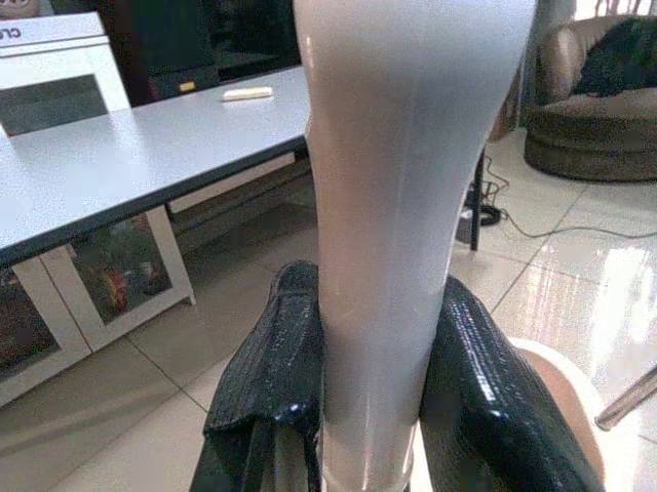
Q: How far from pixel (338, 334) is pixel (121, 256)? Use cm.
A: 124.8 cm
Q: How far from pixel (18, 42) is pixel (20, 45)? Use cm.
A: 0.6 cm
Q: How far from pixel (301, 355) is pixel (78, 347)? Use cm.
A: 127.8 cm
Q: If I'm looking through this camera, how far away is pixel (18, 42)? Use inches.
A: 35.3 in
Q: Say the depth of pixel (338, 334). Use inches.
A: 2.8 in
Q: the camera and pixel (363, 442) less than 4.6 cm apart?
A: no
